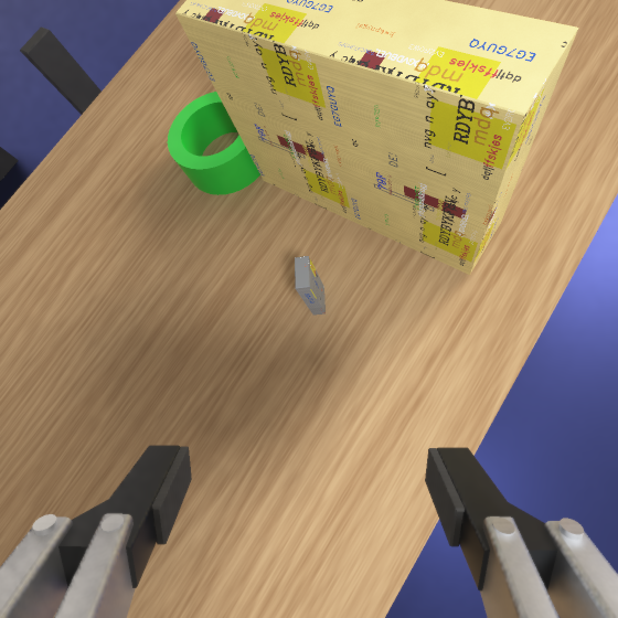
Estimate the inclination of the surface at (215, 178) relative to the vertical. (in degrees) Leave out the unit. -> 0
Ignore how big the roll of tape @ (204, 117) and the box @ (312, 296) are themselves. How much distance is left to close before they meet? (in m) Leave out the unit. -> 0.160
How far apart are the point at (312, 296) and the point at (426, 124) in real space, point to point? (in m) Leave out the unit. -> 0.166
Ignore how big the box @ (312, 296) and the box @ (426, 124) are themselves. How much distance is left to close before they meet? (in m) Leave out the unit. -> 0.078
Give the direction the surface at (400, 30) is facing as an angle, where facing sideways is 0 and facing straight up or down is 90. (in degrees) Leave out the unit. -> 90
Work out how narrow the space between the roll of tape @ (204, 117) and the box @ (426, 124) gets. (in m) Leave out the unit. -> 0.009
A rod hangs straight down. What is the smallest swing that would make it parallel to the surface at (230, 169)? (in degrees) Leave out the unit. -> 0
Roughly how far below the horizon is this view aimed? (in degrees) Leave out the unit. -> 67
